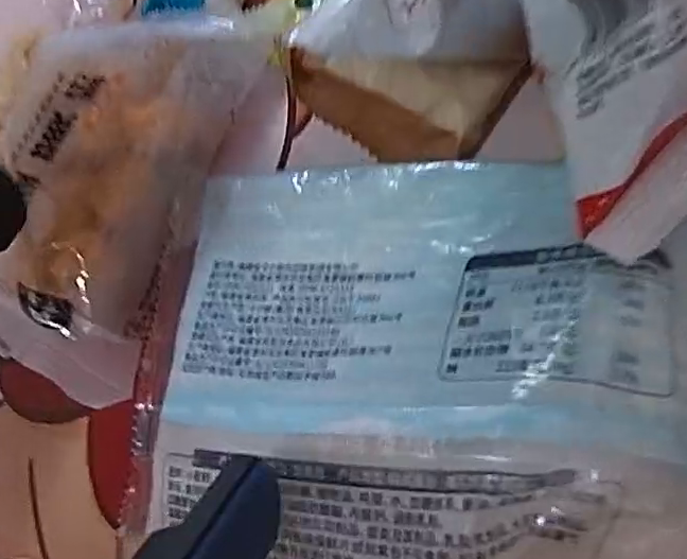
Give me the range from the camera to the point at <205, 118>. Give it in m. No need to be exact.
Approx. 0.18 m.

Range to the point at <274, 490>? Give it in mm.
Approx. 117 mm.

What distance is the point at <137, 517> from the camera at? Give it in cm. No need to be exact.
Approx. 19 cm.

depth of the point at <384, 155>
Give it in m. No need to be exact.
Approx. 0.16 m.

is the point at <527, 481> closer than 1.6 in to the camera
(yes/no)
No.

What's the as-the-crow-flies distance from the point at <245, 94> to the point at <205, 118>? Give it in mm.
Approx. 16 mm.

